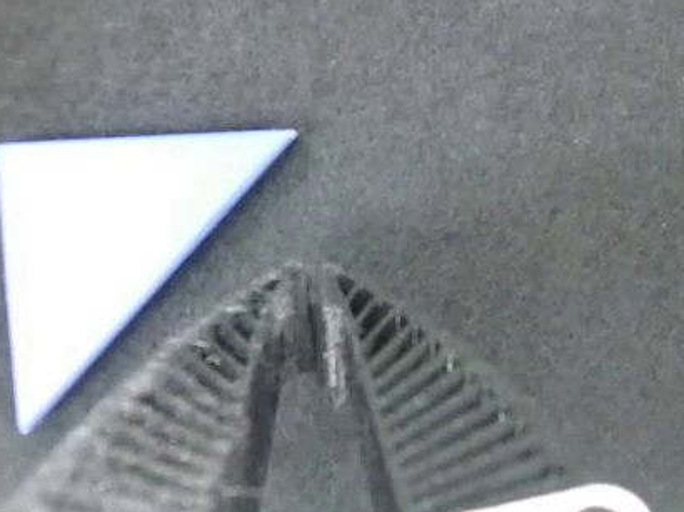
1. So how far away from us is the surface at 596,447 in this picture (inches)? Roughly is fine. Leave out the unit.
6
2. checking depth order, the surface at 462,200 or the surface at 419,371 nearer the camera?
surface at 419,371
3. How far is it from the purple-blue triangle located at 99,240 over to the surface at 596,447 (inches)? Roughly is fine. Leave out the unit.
4
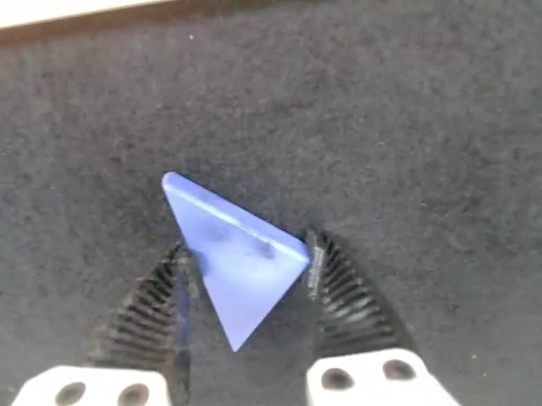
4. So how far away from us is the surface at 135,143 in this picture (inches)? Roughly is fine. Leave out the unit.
5
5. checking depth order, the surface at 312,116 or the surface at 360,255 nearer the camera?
surface at 312,116
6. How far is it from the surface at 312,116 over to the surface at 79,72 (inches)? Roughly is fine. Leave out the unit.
3
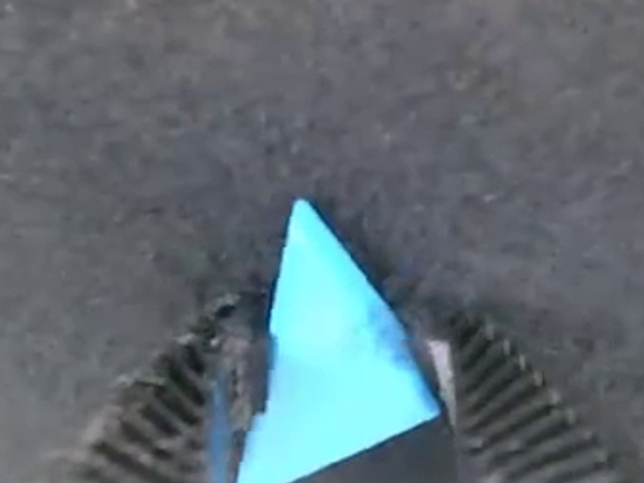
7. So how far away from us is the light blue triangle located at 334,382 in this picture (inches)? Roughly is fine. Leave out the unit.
5
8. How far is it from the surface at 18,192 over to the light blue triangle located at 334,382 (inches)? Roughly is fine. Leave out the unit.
2
